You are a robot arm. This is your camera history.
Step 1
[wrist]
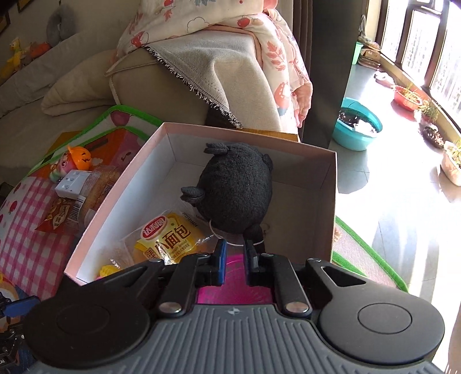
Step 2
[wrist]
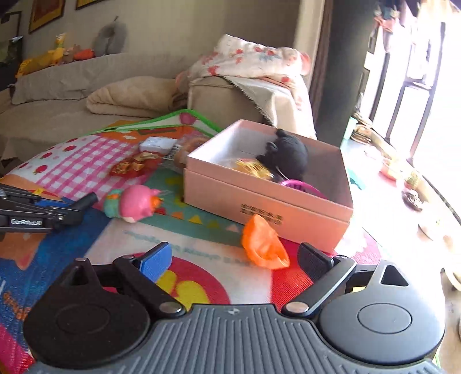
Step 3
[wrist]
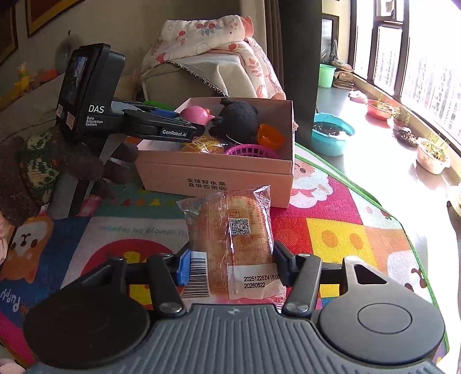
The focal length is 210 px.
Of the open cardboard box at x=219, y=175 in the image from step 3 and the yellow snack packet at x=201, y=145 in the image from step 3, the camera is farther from the yellow snack packet.
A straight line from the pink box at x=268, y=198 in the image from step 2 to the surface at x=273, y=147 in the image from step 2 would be 0.111 m long.
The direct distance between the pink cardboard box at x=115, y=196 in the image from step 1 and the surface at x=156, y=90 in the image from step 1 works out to 0.198 m.
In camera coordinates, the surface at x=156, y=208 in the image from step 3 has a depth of 0.264 m.
